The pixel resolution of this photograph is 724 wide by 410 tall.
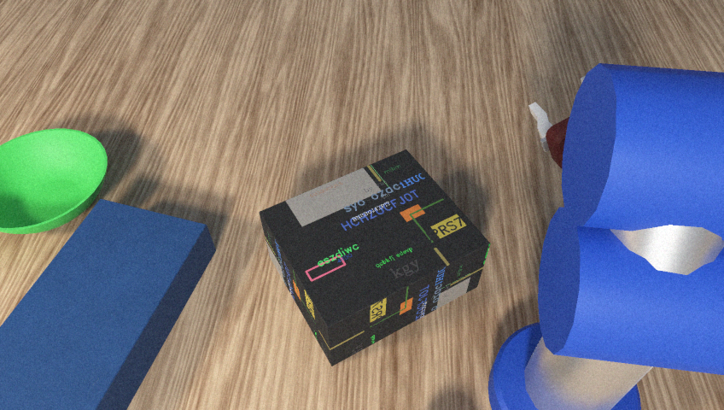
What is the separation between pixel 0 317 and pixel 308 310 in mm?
327

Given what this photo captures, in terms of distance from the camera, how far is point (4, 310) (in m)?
0.569

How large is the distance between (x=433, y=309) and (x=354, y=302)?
4.58 inches

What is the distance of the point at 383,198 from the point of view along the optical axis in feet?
1.828

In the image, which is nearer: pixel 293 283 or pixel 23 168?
pixel 293 283

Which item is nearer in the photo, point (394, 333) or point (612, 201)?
point (612, 201)

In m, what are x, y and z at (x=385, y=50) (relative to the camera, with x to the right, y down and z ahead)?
(0.037, -0.242, 0.857)

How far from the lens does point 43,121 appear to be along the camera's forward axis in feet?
2.478

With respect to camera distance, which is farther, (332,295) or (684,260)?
(332,295)

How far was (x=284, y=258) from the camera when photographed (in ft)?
1.706

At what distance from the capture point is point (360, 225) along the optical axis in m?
0.535

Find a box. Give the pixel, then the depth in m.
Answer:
(372, 253), 0.514 m

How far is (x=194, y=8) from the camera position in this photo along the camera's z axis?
0.937m

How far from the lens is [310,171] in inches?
27.30

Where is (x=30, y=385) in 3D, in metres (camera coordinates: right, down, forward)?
(-0.284, 0.155, 0.467)

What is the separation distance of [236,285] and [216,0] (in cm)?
58.9

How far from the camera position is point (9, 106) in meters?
0.776

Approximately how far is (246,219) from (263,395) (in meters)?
0.213
